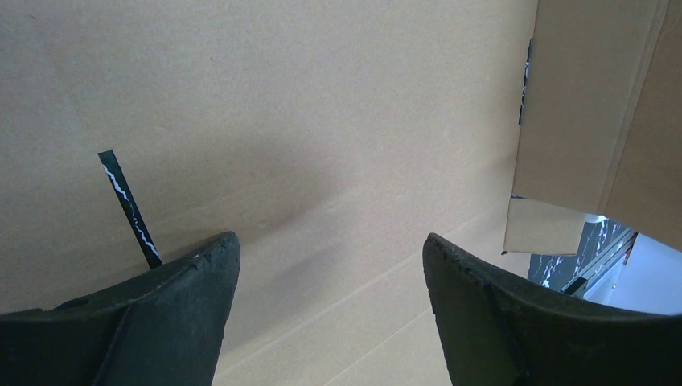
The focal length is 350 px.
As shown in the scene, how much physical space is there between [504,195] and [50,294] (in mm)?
287

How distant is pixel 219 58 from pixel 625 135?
0.794ft

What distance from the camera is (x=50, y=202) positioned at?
107 millimetres

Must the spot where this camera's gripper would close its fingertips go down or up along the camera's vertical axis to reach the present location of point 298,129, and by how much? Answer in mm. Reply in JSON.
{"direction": "up", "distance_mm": 47}

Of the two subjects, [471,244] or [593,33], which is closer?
[593,33]

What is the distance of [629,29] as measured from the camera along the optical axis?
0.199 meters

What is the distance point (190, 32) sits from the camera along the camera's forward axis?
4.52 inches

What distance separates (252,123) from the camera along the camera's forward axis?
5.41 inches

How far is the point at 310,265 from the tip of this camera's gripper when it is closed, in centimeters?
3.8

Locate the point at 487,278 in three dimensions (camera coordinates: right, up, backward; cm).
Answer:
(4.1, -2.2, -9.3)

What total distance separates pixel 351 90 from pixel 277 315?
0.386 ft

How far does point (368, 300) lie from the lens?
0.722 ft

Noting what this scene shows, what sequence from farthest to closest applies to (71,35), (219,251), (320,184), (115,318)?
1. (320,184)
2. (219,251)
3. (71,35)
4. (115,318)

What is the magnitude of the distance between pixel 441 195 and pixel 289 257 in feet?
0.373

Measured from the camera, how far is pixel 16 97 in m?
0.096

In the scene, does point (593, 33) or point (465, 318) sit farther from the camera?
point (593, 33)

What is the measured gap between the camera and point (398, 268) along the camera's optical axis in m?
0.227

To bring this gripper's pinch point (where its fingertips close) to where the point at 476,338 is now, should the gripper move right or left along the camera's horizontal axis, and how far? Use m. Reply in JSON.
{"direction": "right", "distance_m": 0.040}

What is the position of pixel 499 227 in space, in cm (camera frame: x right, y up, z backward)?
(14.1, -2.6, -29.5)

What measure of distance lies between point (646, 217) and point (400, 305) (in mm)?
165

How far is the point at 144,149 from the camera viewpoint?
0.388 ft

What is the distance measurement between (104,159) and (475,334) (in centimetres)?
12.4

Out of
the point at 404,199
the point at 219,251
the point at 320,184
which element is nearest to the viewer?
the point at 219,251

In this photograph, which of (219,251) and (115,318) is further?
(219,251)

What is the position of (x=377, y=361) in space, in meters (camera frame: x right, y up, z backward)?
(0.031, -0.120, -0.251)

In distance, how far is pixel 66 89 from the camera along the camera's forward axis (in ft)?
0.331

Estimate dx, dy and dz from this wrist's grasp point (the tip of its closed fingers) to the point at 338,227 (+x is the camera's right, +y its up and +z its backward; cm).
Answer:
(0.4, 0.1, -3.4)
